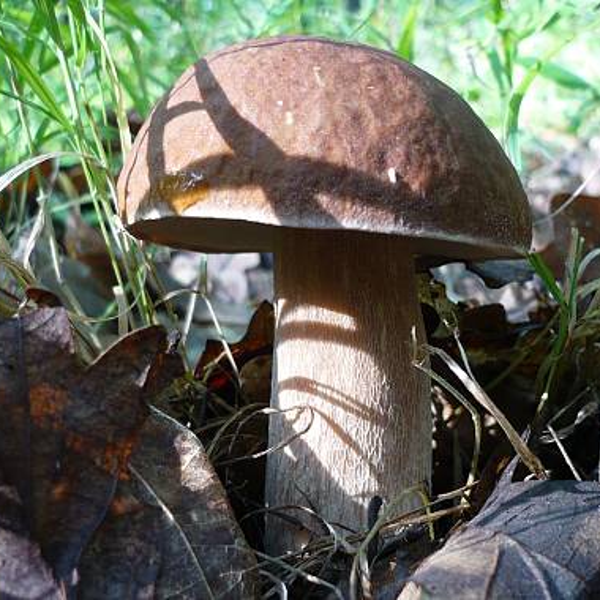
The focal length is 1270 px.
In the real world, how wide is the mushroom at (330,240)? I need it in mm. 92 mm.
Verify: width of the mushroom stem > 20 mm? Yep.
